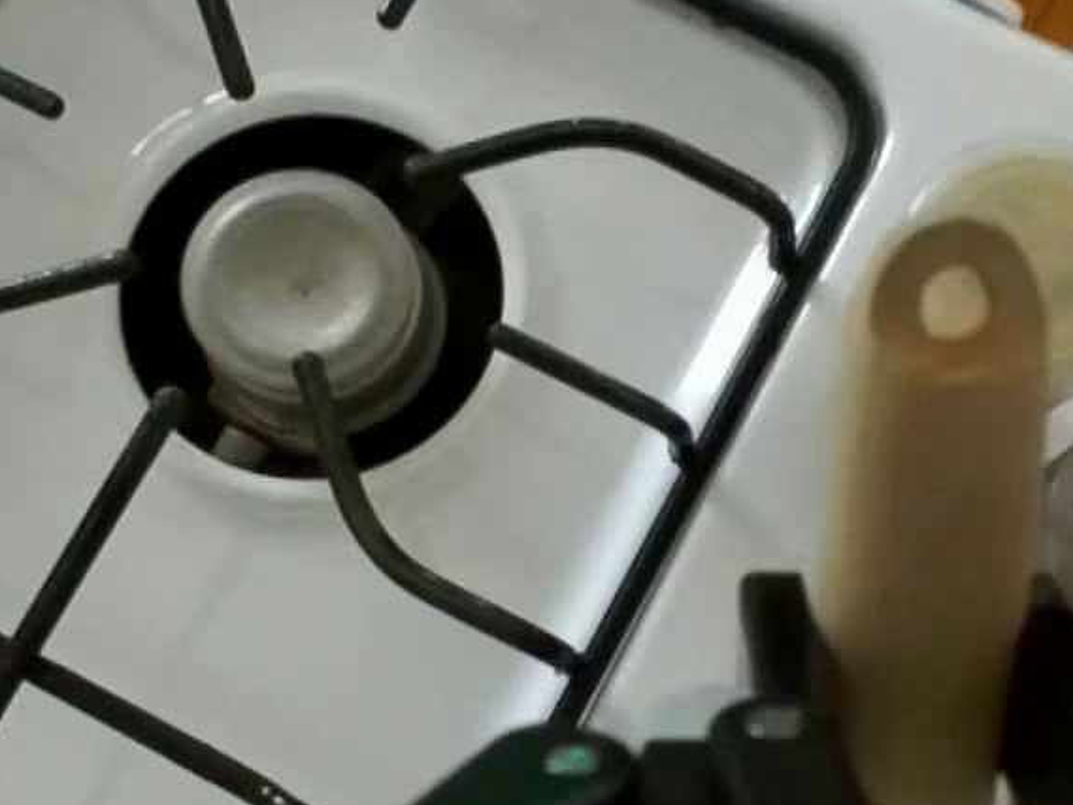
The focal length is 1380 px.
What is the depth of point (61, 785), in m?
0.34
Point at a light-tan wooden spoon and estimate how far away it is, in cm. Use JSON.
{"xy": [938, 459], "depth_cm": 14.1}
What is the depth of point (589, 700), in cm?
32.8
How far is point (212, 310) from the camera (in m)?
0.35
